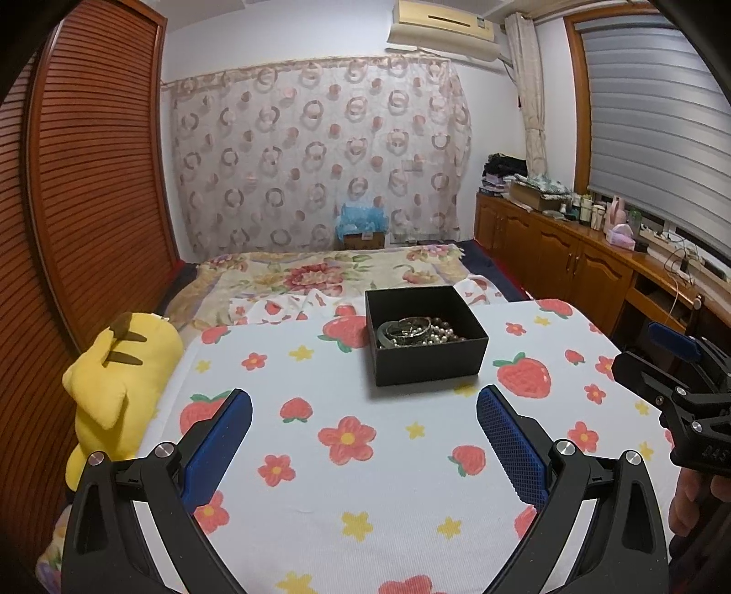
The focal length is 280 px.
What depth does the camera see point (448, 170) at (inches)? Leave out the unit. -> 76.6
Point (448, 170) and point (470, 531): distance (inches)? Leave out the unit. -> 89.4
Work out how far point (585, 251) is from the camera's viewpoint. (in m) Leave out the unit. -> 1.110
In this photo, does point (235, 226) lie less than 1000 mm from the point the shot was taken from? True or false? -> False
